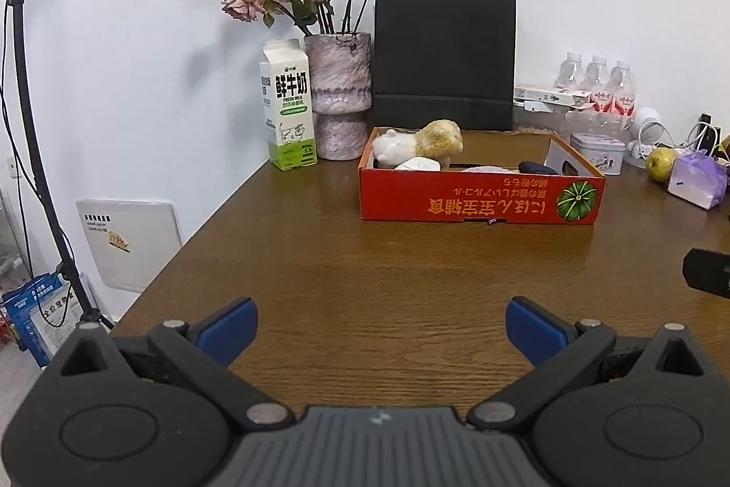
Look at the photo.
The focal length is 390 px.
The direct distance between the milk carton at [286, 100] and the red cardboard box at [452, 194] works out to 352 millimeters.
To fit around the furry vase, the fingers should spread 108 millimeters.
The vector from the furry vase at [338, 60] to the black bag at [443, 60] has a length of 185 millimeters.
